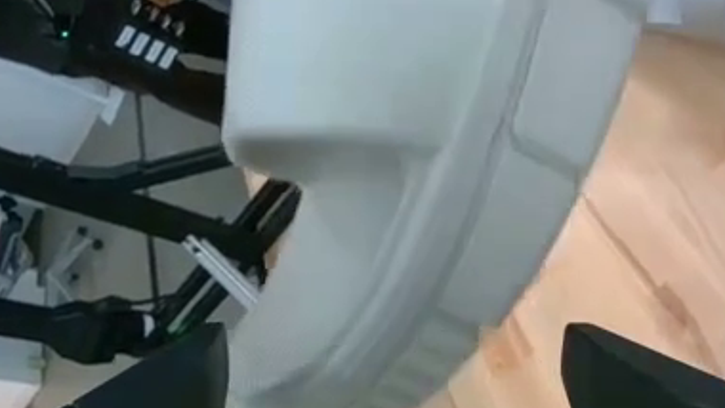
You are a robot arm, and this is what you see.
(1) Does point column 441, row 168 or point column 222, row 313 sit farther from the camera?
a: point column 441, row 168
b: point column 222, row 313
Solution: b
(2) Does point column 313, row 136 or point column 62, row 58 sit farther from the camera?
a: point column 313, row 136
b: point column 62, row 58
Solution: b
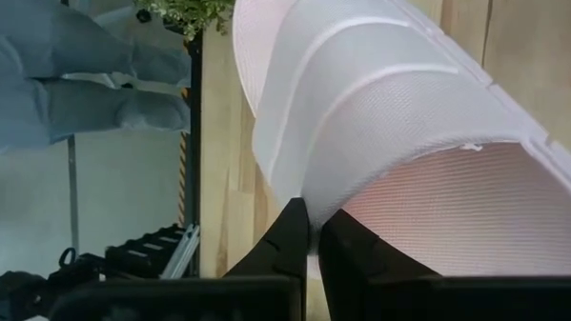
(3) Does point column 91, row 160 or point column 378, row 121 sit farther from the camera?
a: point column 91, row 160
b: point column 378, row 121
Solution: a
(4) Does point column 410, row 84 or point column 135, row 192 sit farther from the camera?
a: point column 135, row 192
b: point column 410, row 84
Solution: a
